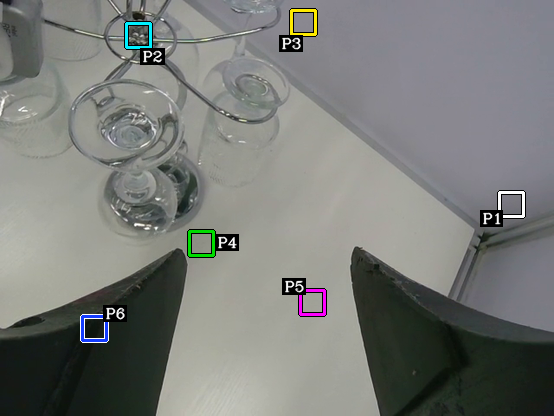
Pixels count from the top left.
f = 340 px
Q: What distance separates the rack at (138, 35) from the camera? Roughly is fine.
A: 11 in
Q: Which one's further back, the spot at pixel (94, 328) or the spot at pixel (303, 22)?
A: the spot at pixel (303, 22)
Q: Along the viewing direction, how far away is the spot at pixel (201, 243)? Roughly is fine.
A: 22 in
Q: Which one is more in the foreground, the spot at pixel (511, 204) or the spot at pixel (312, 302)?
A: the spot at pixel (312, 302)
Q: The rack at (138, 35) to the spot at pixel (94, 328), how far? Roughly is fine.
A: 10 in
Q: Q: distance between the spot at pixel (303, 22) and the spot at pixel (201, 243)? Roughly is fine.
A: 18 in
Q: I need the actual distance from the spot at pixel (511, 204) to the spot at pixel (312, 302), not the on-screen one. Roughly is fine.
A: 17 in
